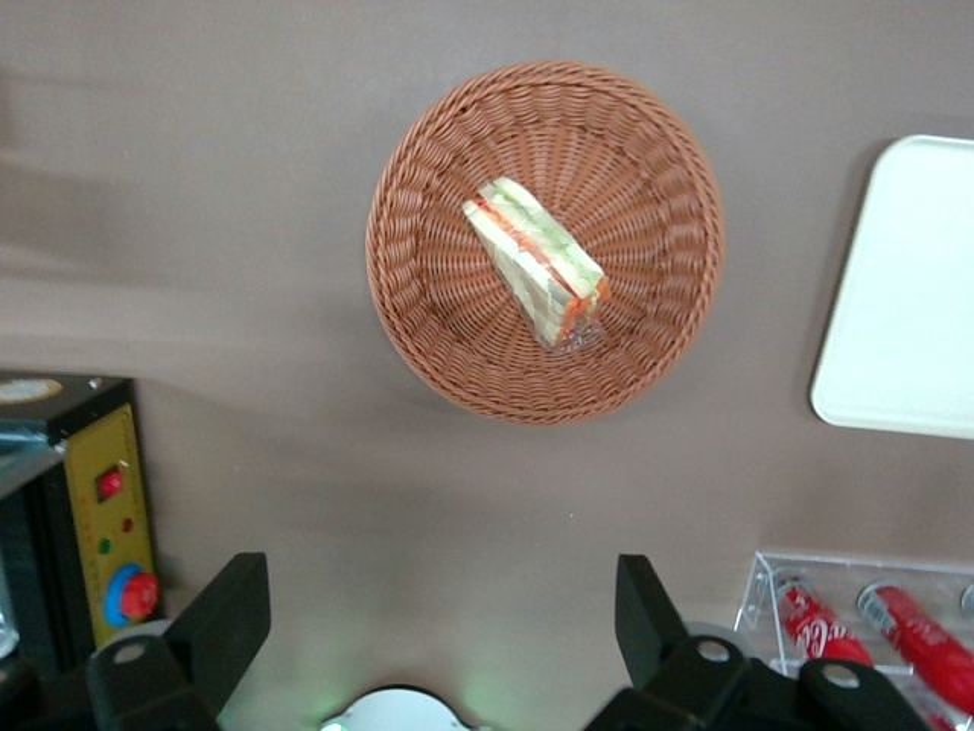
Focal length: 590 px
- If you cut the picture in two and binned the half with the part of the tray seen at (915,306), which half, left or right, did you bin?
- Right.
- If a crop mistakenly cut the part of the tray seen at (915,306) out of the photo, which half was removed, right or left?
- Right.
